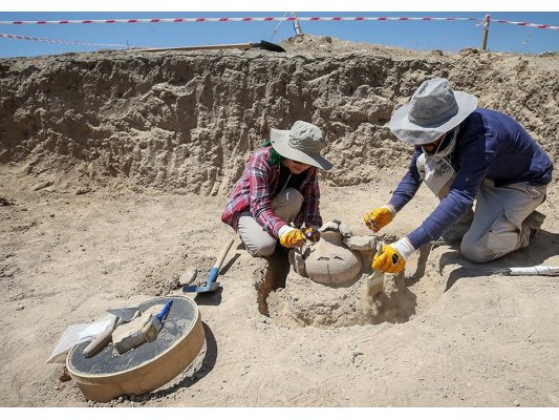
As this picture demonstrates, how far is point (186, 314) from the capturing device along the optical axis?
8.06 ft

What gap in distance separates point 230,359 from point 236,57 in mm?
4075

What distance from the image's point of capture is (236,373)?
2271 mm

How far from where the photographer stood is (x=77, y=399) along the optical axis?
89.4 inches

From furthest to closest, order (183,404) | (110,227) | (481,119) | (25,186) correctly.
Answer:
(25,186), (110,227), (481,119), (183,404)

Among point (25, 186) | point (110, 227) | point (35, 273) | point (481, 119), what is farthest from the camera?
point (25, 186)

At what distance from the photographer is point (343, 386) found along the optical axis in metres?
2.05

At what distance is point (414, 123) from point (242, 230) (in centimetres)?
172

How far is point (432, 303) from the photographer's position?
3055 mm

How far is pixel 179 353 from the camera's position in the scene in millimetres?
2230

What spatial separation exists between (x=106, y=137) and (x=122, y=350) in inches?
160

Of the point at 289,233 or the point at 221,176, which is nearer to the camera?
the point at 289,233

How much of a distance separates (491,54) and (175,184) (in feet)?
14.4

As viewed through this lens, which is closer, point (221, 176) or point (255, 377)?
point (255, 377)

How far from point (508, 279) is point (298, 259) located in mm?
1496

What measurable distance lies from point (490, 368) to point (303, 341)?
1026 millimetres

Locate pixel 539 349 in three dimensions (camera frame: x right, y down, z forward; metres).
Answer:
(1.37, 0.73, 2.08)

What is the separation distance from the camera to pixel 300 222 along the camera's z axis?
3.77 meters

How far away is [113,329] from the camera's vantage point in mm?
2394

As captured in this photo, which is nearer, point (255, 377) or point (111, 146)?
point (255, 377)

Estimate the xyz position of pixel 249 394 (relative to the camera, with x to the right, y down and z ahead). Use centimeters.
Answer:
(-15, 95, 209)

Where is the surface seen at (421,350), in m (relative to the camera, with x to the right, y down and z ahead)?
(0.79, 0.78, 2.21)

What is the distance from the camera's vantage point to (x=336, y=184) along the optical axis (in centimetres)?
520
